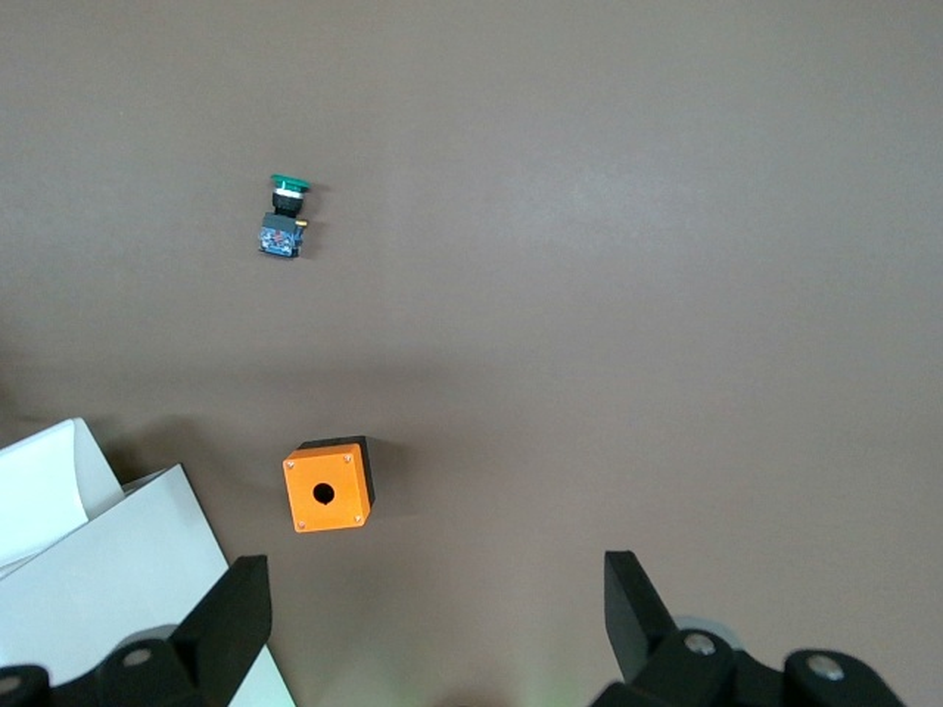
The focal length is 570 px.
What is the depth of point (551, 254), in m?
0.592
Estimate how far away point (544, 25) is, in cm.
55.7
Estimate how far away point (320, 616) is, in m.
0.660
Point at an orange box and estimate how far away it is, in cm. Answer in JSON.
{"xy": [329, 479], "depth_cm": 56.7}
